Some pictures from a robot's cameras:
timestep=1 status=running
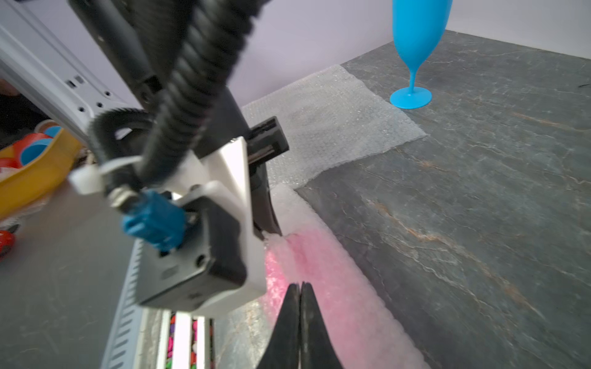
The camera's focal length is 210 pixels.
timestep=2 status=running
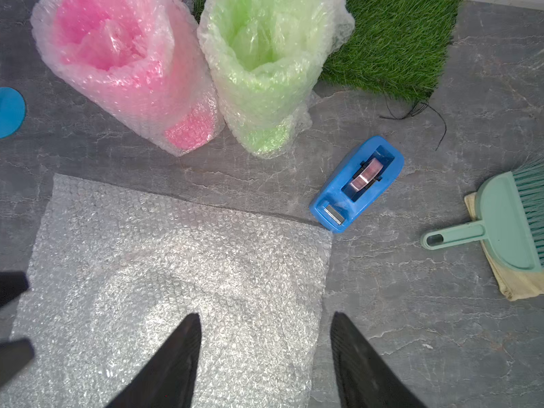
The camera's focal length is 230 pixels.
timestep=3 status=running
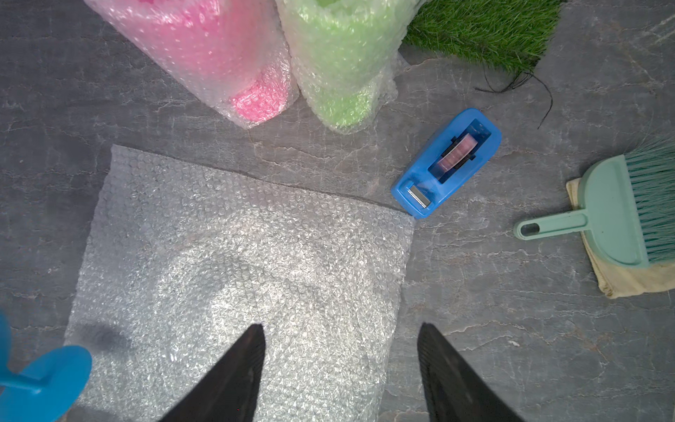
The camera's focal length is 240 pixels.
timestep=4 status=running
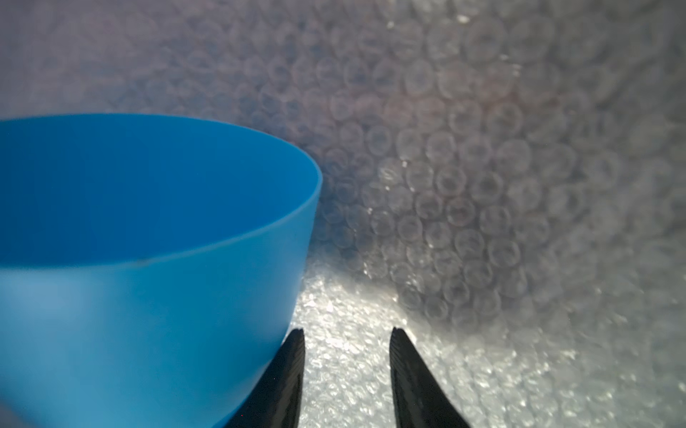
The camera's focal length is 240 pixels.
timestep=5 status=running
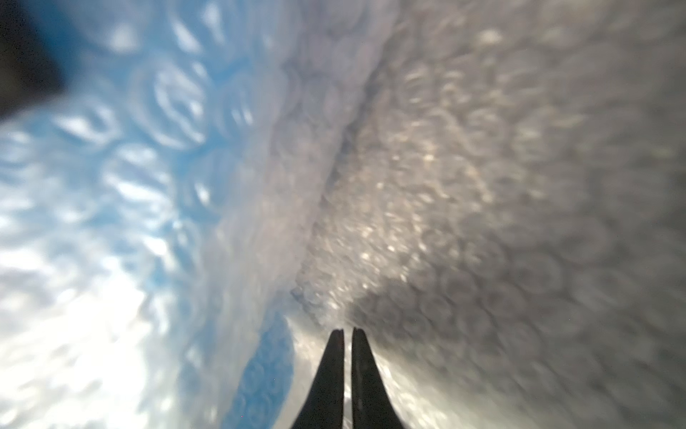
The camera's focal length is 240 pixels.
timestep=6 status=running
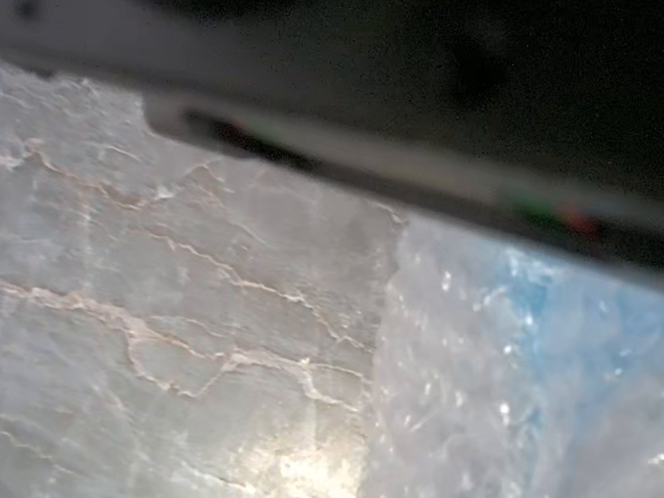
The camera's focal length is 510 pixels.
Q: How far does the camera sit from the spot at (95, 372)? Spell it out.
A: nineteen centimetres
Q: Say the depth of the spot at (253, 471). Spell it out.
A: seventeen centimetres
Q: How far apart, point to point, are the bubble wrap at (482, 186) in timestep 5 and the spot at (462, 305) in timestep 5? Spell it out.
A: four centimetres
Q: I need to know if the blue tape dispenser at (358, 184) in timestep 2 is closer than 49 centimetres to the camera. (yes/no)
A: yes
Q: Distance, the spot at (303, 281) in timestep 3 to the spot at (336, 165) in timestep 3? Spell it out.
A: fourteen centimetres
